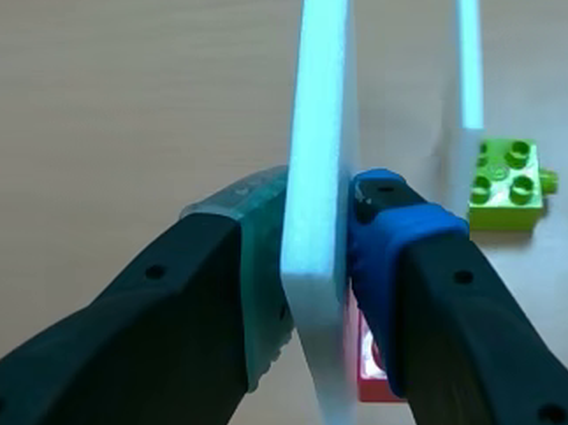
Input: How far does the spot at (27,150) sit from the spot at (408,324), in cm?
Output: 27.7 cm.
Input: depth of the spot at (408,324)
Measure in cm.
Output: 9.6 cm.
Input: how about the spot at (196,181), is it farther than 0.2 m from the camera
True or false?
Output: True.
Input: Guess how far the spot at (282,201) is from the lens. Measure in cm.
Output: 11.4 cm.
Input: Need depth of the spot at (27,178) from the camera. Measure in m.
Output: 0.327 m.
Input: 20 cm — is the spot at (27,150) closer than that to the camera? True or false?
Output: False.
